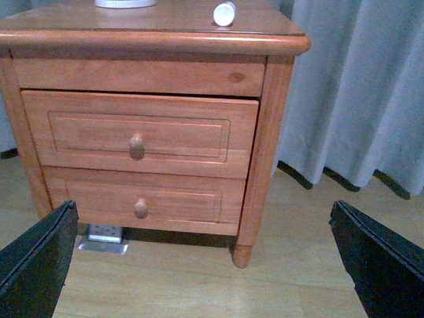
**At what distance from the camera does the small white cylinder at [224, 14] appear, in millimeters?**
434

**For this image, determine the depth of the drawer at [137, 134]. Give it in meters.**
0.509

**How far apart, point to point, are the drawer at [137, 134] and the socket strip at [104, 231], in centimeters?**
31.6

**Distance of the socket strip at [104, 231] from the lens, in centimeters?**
71.5

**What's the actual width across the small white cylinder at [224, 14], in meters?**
0.030

